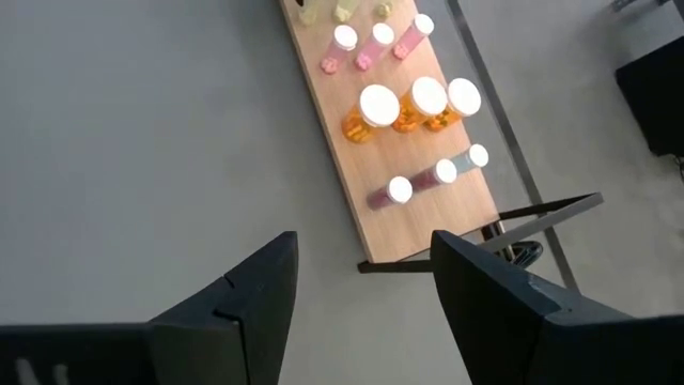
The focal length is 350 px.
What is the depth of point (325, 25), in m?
0.436
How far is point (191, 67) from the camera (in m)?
0.411
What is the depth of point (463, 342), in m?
0.089
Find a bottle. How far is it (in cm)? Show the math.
Location: (423, 99)
Opposite edges: (395, 129), (440, 84)
Span in the image = √((440 - 395)² + (129 - 84)²) = 64 px
Real span ≈ 7.3 cm
Distance = focal length · real span / span in the image = 350 · 7.3 / 64 = 39.9 cm
